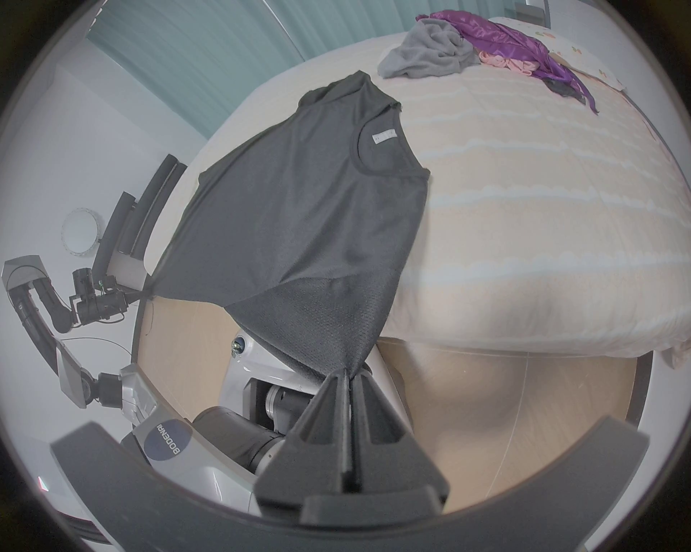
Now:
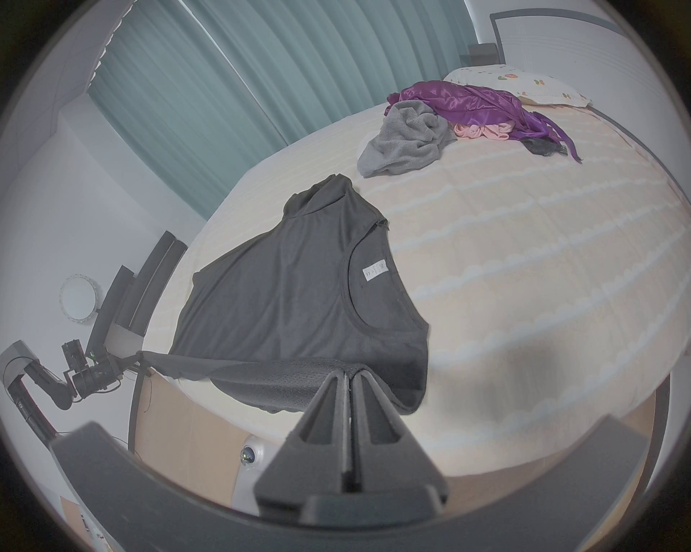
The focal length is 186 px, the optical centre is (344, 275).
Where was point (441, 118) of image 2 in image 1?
[467, 42]
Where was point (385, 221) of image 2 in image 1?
[399, 104]
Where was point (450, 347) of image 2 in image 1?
[449, 192]
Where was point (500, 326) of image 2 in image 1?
[498, 183]
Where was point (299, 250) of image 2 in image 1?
[312, 130]
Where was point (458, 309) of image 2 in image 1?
[459, 166]
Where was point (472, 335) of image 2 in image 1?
[471, 185]
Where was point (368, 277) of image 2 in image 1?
[377, 141]
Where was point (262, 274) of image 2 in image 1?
[272, 153]
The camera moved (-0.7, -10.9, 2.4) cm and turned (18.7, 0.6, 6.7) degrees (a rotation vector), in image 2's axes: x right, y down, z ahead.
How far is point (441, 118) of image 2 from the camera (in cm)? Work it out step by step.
In image 1: (467, 42)
Lens distortion: too large to triangulate
Depth ~ 30.8 cm
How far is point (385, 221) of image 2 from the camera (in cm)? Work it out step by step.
In image 1: (399, 104)
Lens distortion: too large to triangulate
Depth ~ 28.0 cm
